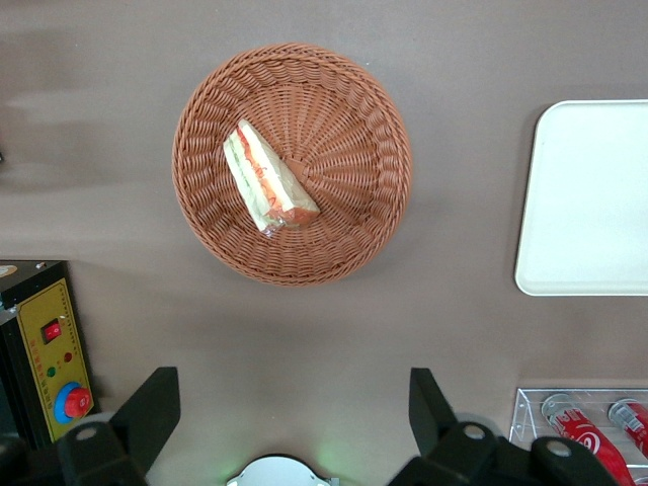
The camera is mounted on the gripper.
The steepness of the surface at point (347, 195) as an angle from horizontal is 5°.
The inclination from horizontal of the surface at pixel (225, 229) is 50°.
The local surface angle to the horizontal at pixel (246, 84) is 51°.
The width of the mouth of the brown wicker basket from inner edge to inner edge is 27.3 centimeters.
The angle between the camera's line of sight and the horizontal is 73°.
